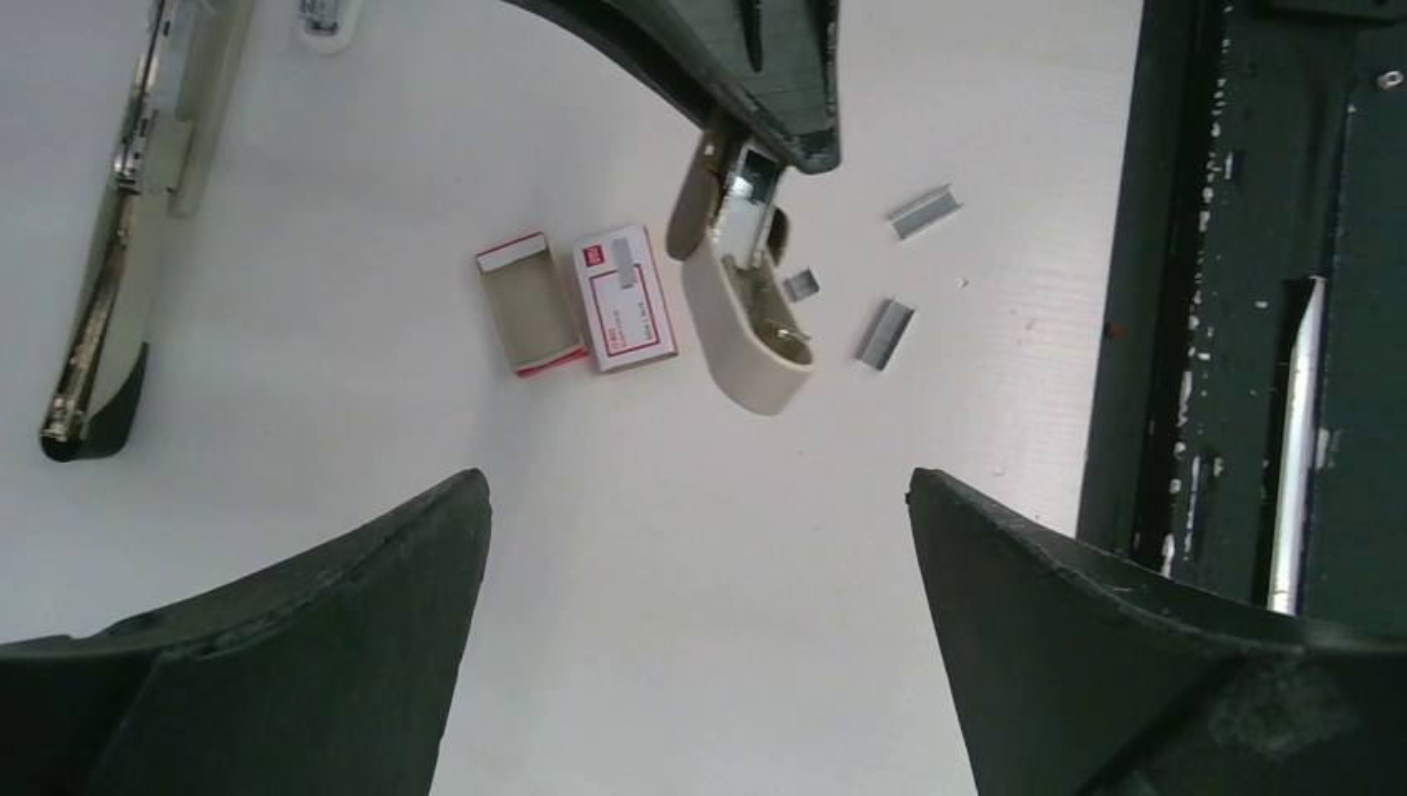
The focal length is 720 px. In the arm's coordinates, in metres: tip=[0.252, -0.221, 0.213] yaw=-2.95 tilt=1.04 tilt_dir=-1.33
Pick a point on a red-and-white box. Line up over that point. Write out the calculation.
Red-and-white box: at (628, 314)
Going straight down, the gripper lands at: (735, 501)
Offset right in the picture ≈ -0.052 m
Offset up in the picture ≈ 0.091 m
Picture right, in the arm's axes = (cos(yaw), sin(yaw)) = (cos(-2.95), sin(-2.95)) = (-0.982, -0.190)
Picture up, in the arm's axes = (-sin(yaw), cos(yaw)) = (0.190, -0.982)
Move = offset right × picture right + offset up × picture up = -0.052 × (-0.982, -0.190) + 0.091 × (0.190, -0.982) = (0.068, -0.079) m
Target = tip + move = (0.252, -0.221) + (0.068, -0.079) = (0.320, -0.300) m
Distance to move = √(0.068² + (-0.079)²) = 0.104 m
Lined up already (within 0.02 m)? 0.104 ≥ 0.02, so no
